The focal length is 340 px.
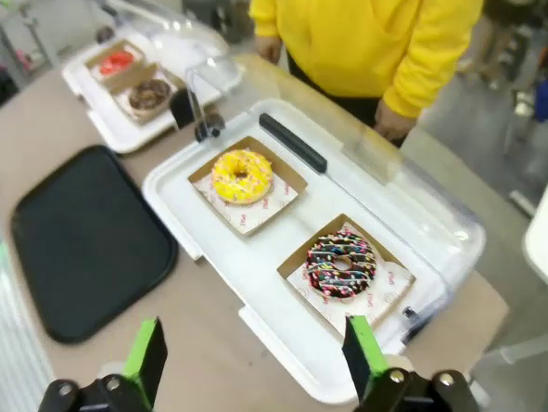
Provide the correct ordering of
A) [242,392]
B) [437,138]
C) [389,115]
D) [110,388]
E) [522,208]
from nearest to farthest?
[110,388] < [242,392] < [389,115] < [522,208] < [437,138]

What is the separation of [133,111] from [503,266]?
136.9 cm

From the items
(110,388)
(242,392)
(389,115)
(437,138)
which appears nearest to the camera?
(110,388)

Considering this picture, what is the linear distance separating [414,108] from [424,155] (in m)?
1.078

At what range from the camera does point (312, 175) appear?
543mm

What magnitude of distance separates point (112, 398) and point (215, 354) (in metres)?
0.374

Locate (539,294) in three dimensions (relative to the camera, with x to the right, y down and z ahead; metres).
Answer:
(1.031, 0.328, 0.990)

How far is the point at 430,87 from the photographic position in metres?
0.496

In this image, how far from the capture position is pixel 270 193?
0.538 metres

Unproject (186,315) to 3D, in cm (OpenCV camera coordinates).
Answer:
(-12.9, 16.0, 47.0)

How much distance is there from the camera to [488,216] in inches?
49.94

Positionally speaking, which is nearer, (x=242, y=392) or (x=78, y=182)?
(x=242, y=392)

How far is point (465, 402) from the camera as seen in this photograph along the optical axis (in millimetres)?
79

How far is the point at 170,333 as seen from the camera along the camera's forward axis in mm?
461

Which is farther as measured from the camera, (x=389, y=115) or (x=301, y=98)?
(x=389, y=115)

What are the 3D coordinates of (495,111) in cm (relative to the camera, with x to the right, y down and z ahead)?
(122.5, -53.5, 154.7)

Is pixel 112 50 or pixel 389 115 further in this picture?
pixel 112 50

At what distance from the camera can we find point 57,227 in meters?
0.605

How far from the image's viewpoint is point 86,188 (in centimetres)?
64.2

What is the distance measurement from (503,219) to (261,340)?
51.36 inches

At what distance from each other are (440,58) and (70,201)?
0.752 meters

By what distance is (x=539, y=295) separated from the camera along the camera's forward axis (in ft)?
3.248

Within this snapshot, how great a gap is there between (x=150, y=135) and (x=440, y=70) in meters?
0.563
